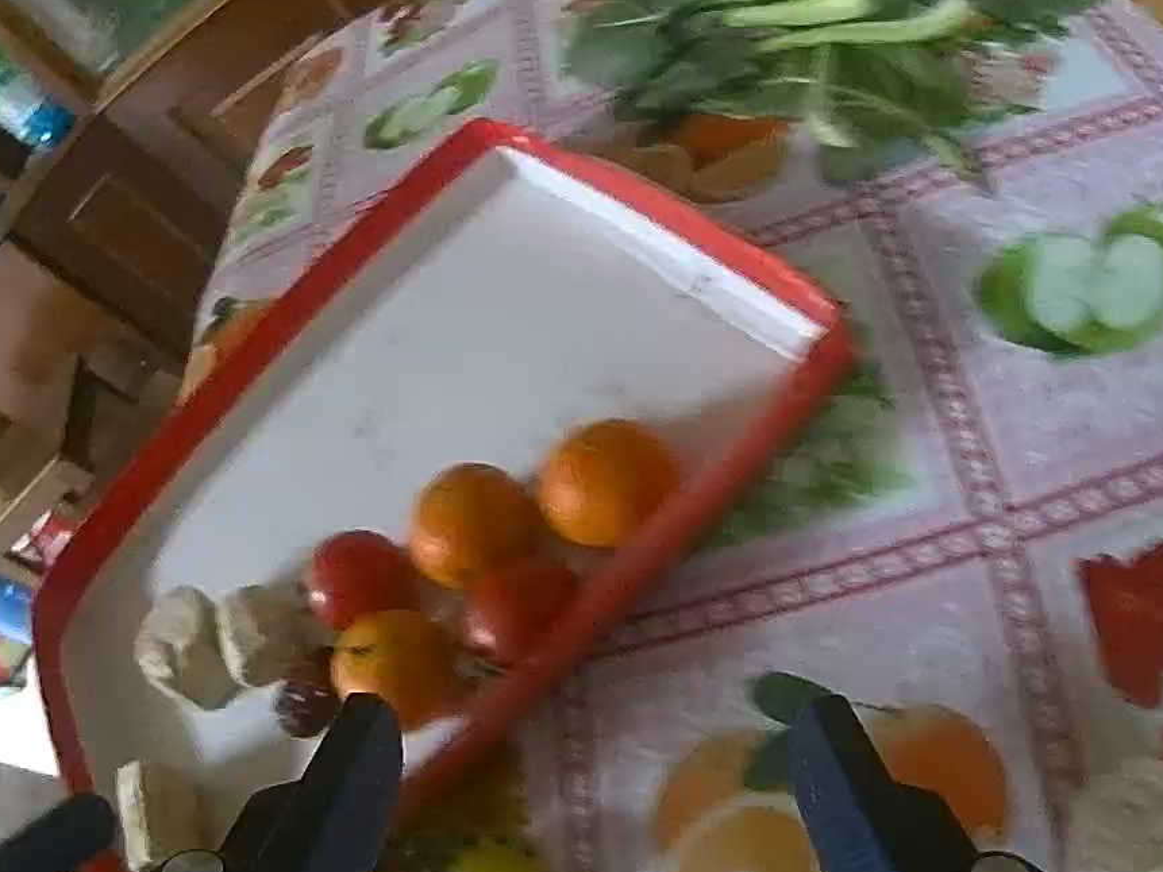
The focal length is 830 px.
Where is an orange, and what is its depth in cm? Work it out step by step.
Pixel: (611, 470)
Endpoints: (553, 527), (654, 436)
Span in pixels = √((654 - 553)² + (527 - 436)²) = 136 px
Real span ≈ 3.6 cm
Depth = focal length × real span / span in pixels = 830 × 3.6 / 136 = 22.0 cm
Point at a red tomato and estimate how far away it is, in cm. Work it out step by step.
Pixel: (513, 605)
Endpoints: (478, 655), (547, 560)
Span in pixels = √((547 - 478)² + (655 - 560)²) = 117 px
Real span ≈ 3.0 cm
Depth = focal length × real span / span in pixels = 830 × 3.0 / 117 = 21.3 cm
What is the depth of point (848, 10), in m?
0.265
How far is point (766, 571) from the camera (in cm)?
21.5
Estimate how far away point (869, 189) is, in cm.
25.1
